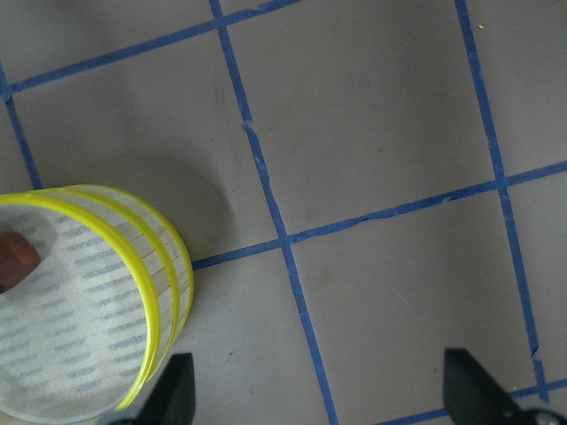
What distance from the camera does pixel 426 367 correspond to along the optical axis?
0.46 m

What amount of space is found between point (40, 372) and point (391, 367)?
1.173 ft

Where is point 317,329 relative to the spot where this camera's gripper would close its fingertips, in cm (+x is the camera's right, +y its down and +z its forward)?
(2.4, 7.3, 30.0)

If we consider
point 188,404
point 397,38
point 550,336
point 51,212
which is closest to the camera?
point 188,404

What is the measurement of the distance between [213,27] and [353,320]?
1.129 ft

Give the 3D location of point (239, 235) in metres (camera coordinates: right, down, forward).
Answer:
(-0.050, 0.025, 0.449)

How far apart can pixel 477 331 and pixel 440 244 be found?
0.11 metres

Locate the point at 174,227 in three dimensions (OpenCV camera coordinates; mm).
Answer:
(-121, 17, 451)

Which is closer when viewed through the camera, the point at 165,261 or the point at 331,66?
the point at 165,261

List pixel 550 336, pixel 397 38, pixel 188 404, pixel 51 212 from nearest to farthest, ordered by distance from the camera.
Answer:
pixel 188 404 < pixel 51 212 < pixel 397 38 < pixel 550 336

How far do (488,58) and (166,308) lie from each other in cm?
39.6

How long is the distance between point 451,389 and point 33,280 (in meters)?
0.37

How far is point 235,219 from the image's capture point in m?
0.45

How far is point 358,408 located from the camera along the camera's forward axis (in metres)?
0.47

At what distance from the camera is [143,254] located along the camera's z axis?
0.35 m

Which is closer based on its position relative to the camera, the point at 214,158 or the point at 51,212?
the point at 51,212

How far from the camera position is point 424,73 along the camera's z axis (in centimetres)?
41.9

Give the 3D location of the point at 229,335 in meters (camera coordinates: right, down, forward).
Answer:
(-0.063, 0.138, 0.465)

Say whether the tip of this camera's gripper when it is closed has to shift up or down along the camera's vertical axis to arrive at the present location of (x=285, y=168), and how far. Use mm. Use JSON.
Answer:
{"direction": "up", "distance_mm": 104}

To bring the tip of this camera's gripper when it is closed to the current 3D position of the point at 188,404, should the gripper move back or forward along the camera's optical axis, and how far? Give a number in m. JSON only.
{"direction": "back", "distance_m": 0.024}

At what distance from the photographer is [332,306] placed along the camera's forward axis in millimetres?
455

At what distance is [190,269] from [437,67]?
33.2 centimetres

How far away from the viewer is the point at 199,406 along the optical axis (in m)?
0.48

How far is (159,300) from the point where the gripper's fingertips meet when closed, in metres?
0.23

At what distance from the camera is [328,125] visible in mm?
429

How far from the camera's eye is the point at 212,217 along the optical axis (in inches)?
17.62

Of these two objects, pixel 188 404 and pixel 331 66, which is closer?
pixel 188 404
